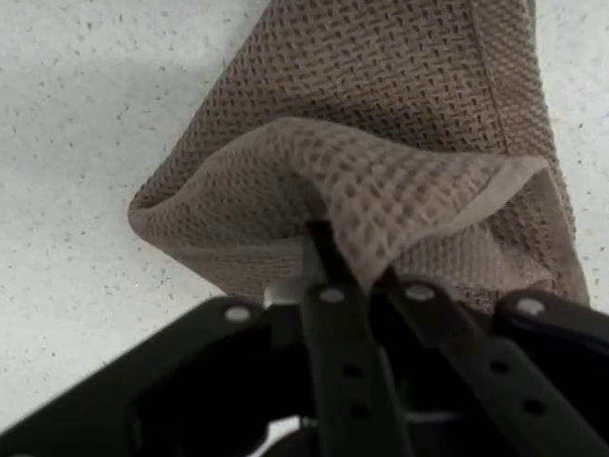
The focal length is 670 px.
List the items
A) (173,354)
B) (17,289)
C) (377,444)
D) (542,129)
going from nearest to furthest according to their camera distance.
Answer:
(377,444), (173,354), (542,129), (17,289)

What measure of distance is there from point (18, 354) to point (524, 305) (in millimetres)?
320

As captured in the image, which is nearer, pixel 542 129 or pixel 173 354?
pixel 173 354

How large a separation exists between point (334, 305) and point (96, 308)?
0.835 feet

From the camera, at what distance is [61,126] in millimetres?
282

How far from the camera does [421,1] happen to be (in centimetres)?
21.6

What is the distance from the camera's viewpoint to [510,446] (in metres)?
0.087

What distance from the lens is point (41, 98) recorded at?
0.274 m

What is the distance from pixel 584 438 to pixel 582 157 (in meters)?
0.208

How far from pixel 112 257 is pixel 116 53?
107mm

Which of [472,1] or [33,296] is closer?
[472,1]

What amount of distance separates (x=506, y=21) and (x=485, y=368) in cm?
14.9

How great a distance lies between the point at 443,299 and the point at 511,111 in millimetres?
125

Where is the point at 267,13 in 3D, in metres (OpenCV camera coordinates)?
(-0.013, -0.075, 0.231)

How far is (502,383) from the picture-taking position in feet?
0.322

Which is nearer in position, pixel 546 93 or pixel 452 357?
pixel 452 357

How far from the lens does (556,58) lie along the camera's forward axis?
25.3 centimetres

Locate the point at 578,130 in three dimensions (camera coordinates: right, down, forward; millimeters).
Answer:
(102, -37, 268)

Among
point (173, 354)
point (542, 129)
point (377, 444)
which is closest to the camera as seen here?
point (377, 444)

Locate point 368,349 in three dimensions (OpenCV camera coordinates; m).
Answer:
(0.009, 0.018, 0.105)

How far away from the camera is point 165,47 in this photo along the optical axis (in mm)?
258

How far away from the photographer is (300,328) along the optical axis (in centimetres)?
12.1

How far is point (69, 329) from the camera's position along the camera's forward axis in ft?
1.163
